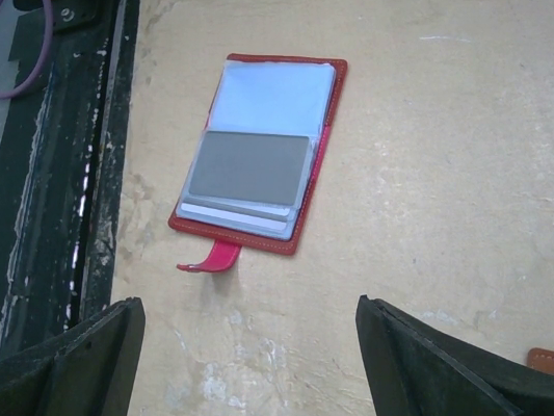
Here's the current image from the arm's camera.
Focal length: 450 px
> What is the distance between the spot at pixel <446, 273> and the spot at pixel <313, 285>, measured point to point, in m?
approx. 0.083 m
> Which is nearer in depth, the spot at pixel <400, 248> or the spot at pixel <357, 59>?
the spot at pixel <400, 248>
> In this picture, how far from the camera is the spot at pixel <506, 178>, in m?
approx. 0.289 m
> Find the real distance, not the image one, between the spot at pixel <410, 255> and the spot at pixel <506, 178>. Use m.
approx. 0.077 m
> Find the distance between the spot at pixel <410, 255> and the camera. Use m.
approx. 0.289 m
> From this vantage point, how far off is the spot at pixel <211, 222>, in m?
approx. 0.330 m
